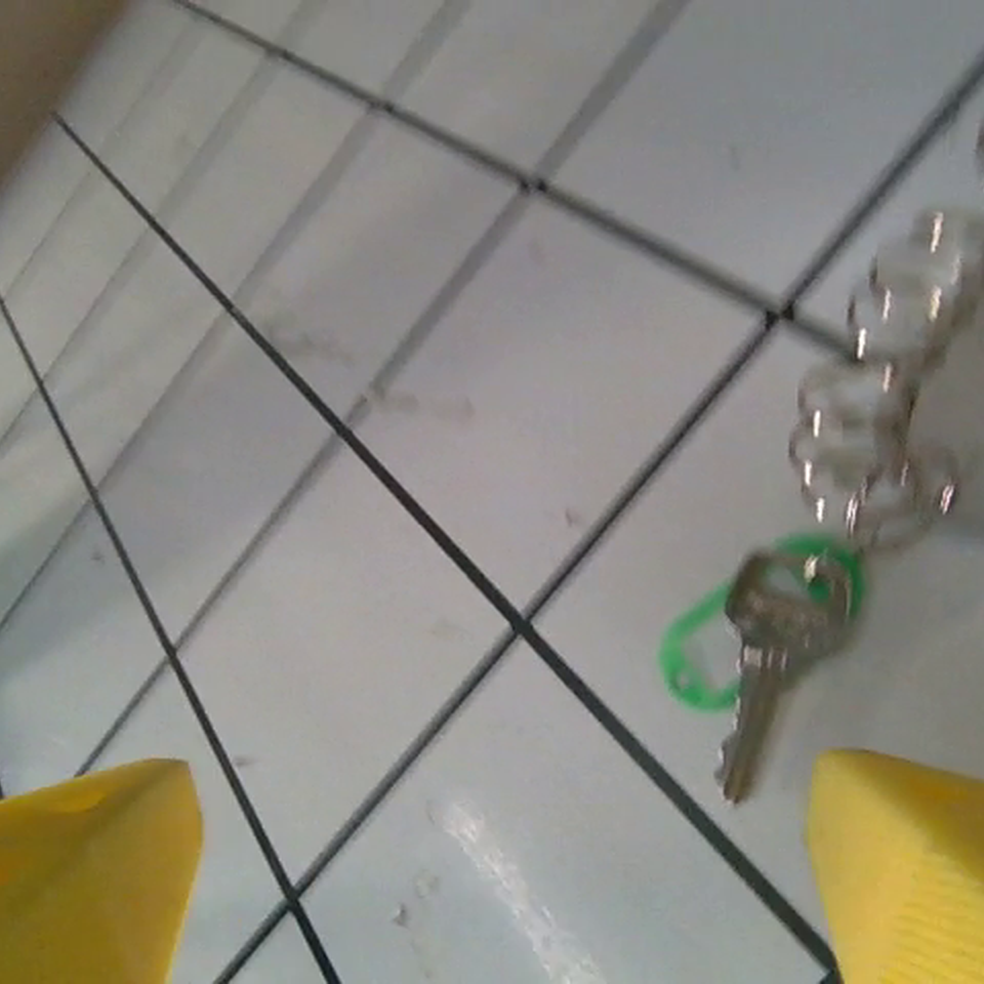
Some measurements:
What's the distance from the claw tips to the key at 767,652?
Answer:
The straight-line distance between the gripper tips and the key at 767,652 is 9.7cm.
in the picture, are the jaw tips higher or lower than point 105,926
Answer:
In the picture, the jaw tips appear higher than point 105,926.
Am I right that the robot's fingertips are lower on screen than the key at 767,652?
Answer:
Yes.
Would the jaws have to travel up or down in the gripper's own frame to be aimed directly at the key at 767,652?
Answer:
To aim directly at the key at 767,652, the end effector must shift, in its own frame, down.
